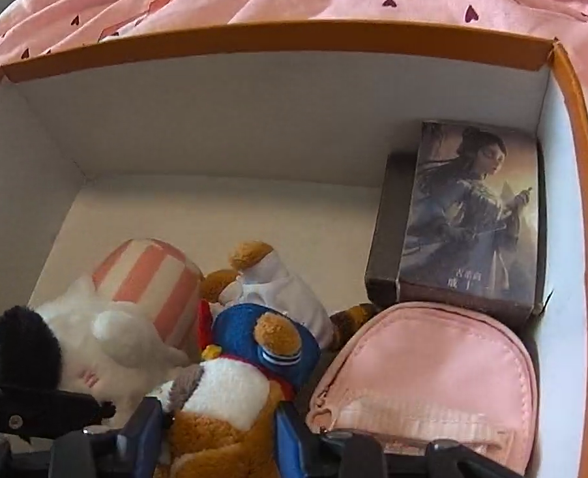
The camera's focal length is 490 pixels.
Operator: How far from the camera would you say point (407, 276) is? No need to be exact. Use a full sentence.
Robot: Measured from the camera, point (407, 276) is 19 cm away.
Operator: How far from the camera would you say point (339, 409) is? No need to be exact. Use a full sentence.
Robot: Measured from the camera, point (339, 409) is 17 cm away.
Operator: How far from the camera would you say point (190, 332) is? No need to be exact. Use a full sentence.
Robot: Measured from the camera, point (190, 332) is 20 cm away.
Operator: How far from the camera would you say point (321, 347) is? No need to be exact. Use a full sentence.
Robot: Measured from the camera, point (321, 347) is 19 cm away.
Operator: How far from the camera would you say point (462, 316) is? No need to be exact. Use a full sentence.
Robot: Measured from the camera, point (462, 316) is 19 cm away.
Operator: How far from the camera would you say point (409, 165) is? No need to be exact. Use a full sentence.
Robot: Measured from the camera, point (409, 165) is 24 cm away.
